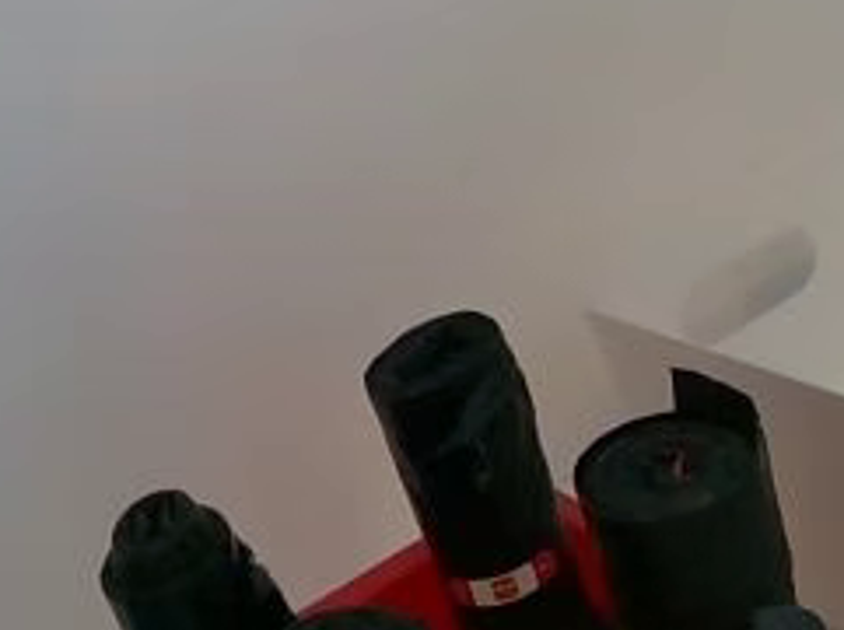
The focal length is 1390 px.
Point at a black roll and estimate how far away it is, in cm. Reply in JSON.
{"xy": [453, 400], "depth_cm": 39.2}
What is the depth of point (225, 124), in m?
0.53
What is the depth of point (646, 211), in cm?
63.1
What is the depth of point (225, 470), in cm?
55.3
